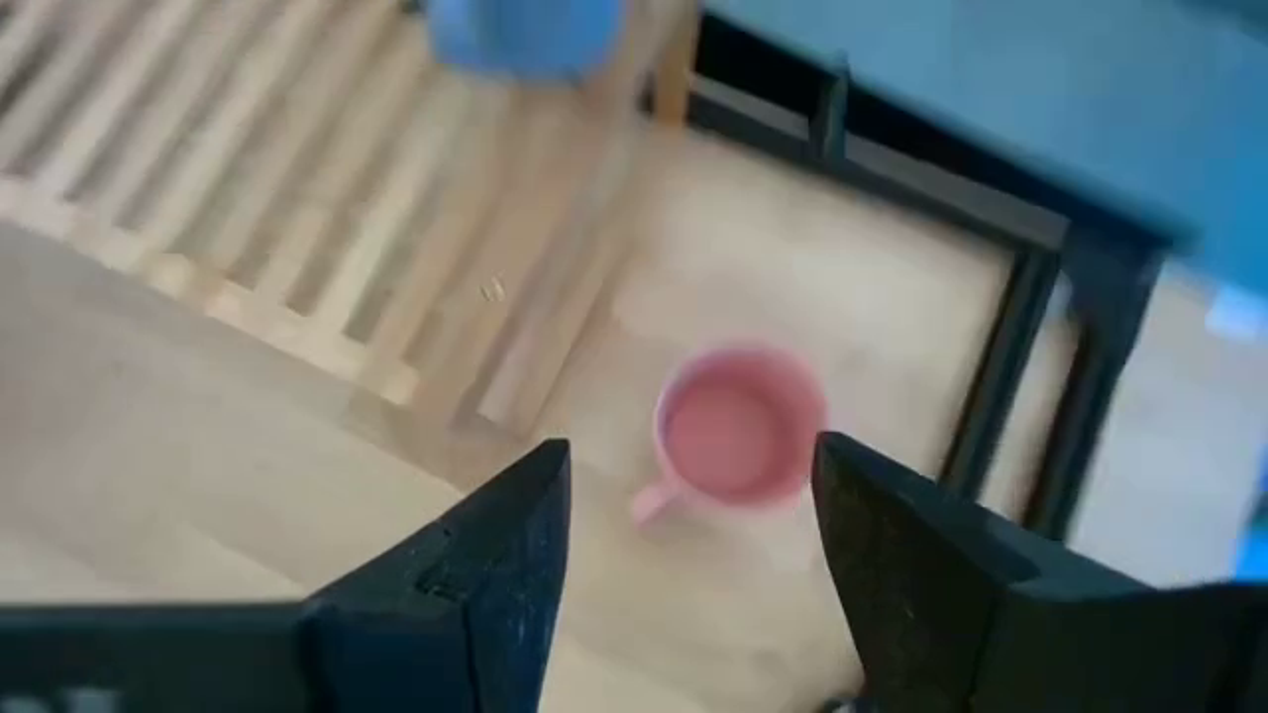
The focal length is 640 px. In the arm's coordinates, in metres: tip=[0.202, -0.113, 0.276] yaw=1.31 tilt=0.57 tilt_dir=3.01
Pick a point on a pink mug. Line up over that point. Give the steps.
Pink mug: pixel (732, 434)
Where the gripper would land: (689, 483)
Gap right in the image ≈ 0.027 m
Gap up in the image ≈ 0.030 m
Image right, in the arm's axes = (cos(yaw), sin(yaw)) = (cos(1.31), sin(1.31)) = (0.258, 0.966)
Image up, in the arm's axes = (-sin(yaw), cos(yaw)) = (-0.966, 0.258)
Move = gap right · image right + gap up · image up = 0.027 · (0.258, 0.966) + 0.030 · (-0.966, 0.258) = (-0.022, 0.034) m
Goal = tip + move = (0.202, -0.113) + (-0.022, 0.034) = (0.180, -0.079) m
Length of the move = √((-0.022)² + 0.034²) = 0.040 m
Lined up to begin with (within 0.02 m)? 0.040 ≥ 0.02, so no
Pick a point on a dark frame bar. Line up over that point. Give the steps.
Dark frame bar: pixel (1031, 315)
Where the gripper would land: (689, 483)
Gap right in the image ≈ 0.215 m
Gap up in the image ≈ 0.102 m
Image right, in the arm's axes = (cos(yaw), sin(yaw)) = (cos(1.31), sin(1.31)) = (0.258, 0.966)
Image up, in the arm's axes = (-sin(yaw), cos(yaw)) = (-0.966, 0.258)
Move = gap right · image right + gap up · image up = 0.215 · (0.258, 0.966) + 0.102 · (-0.966, 0.258) = (-0.043, 0.234) m
Goal = tip + move = (0.202, -0.113) + (-0.043, 0.234) = (0.159, 0.121) m
Length of the move = √((-0.043)² + 0.234²) = 0.238 m
Lined up to begin with (within 0.02 m)? 0.238 ≥ 0.02, so no
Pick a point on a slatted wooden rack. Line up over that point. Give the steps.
Slatted wooden rack: pixel (298, 179)
Where the gripper would land: (689, 483)
Gap right in the image ≈ -0.158 m
Gap up in the image ≈ 0.121 m
Image right, in the arm's axes = (cos(yaw), sin(yaw)) = (cos(1.31), sin(1.31)) = (0.258, 0.966)
Image up, in the arm's axes = (-sin(yaw), cos(yaw)) = (-0.966, 0.258)
Move = gap right · image right + gap up · image up = -0.158 · (0.258, 0.966) + 0.121 · (-0.966, 0.258) = (-0.158, -0.121) m
Goal = tip + move = (0.202, -0.113) + (-0.158, -0.121) = (0.044, -0.234) m
Length of the move = √((-0.158)² + (-0.121)²) = 0.199 m
Lined up to begin with (within 0.02 m)? 0.199 ≥ 0.02, so no
